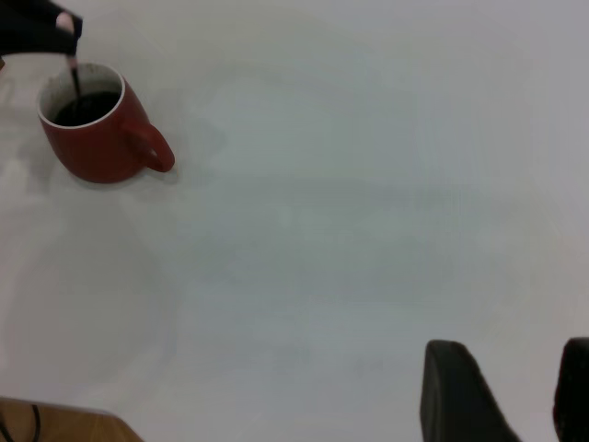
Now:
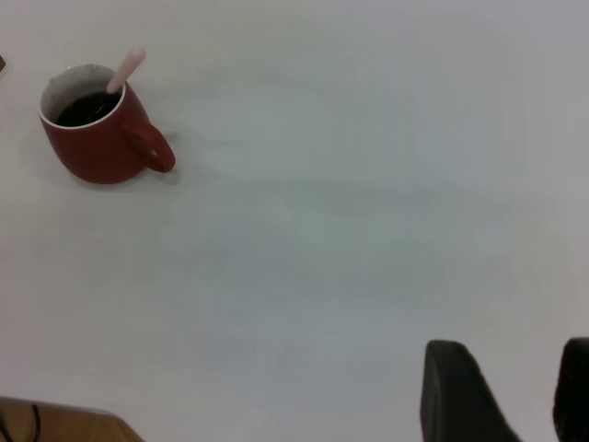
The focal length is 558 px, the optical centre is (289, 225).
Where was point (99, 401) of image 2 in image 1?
[99, 401]
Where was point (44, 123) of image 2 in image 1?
[43, 123]
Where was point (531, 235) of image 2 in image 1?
[531, 234]
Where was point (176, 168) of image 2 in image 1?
[176, 167]
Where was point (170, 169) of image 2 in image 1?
[170, 169]
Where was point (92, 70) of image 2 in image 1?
[91, 70]
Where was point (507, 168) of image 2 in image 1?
[507, 168]
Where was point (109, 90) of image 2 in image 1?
[108, 90]
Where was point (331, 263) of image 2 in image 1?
[331, 263]
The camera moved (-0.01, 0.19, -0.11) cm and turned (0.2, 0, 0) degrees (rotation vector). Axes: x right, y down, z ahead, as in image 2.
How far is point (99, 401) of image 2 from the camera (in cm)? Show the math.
Match in image 1: (99, 401)
Lens distortion: small
Corrected for the turn = (99, 401) rotated by (-0.2, 0, 0) degrees = (99, 403)
Disparity in y = 403 − 401 = 2 px, too small to triangulate
Depth ≈ 47.2 cm
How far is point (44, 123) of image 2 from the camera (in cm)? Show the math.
Match in image 1: (43, 123)
Lens distortion: small
Corrected for the turn = (43, 123) rotated by (-0.2, 0, 0) degrees = (43, 125)
Disparity in y = 125 − 123 = 2 px, too small to triangulate
Depth ≈ 52.7 cm
